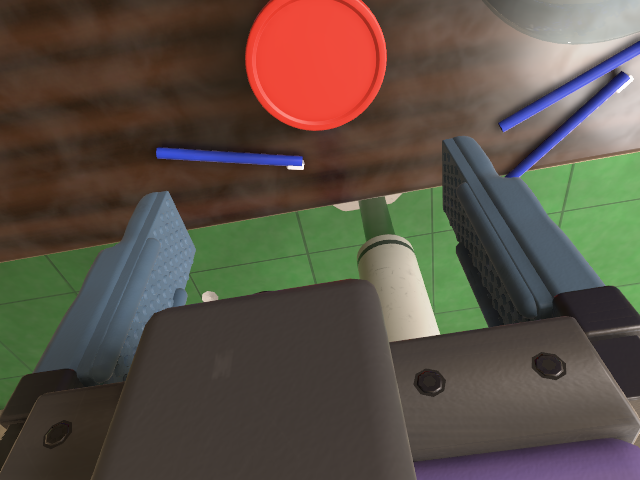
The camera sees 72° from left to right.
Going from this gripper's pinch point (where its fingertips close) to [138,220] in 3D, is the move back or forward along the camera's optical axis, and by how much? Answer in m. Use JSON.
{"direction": "back", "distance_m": 0.019}

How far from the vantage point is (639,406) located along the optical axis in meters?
0.071

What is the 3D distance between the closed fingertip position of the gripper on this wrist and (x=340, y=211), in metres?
1.219

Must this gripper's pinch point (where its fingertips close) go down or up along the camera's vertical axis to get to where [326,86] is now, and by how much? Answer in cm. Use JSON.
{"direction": "up", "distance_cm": 9.4}

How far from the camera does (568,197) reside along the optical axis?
54.23 inches

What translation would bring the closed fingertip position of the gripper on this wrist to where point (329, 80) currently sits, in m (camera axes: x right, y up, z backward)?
(0.011, 0.097, -0.149)

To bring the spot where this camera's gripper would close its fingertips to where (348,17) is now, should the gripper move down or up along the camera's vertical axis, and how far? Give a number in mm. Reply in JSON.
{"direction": "up", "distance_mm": 128}

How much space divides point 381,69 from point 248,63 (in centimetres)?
9.1

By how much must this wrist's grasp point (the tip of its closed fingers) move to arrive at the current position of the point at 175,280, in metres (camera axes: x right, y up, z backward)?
(-0.044, -0.028, 0.012)

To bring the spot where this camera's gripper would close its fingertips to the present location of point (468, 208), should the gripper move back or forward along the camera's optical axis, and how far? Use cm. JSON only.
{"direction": "back", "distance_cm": 4.1}

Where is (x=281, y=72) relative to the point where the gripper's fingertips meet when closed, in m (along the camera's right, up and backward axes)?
(-0.023, 0.101, -0.144)

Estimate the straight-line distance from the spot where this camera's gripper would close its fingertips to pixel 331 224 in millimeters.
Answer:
1248

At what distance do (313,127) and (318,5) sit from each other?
8.2cm

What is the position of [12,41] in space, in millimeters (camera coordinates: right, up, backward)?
(-234, 151, -333)

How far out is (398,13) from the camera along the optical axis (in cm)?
33.3

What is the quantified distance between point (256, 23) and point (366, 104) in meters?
0.092

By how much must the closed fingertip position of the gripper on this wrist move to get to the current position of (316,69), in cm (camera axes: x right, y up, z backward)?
(0.1, 10.3, -14.4)

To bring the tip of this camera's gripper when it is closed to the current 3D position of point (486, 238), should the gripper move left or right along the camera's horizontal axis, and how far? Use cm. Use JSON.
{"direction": "right", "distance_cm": 4.4}

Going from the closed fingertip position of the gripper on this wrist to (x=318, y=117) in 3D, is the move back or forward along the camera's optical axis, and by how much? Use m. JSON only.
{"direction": "forward", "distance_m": 0.166}

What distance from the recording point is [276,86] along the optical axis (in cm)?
30.8
